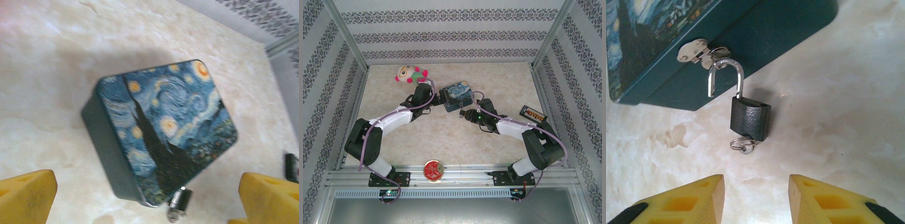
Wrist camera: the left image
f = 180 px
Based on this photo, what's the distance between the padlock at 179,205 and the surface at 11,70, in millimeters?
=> 262 mm
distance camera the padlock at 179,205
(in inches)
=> 9.6 in
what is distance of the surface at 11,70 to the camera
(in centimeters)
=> 20.1 cm
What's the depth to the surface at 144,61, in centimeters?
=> 31.0 cm
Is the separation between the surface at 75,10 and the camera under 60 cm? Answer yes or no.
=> Yes
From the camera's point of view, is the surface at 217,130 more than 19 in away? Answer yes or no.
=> No
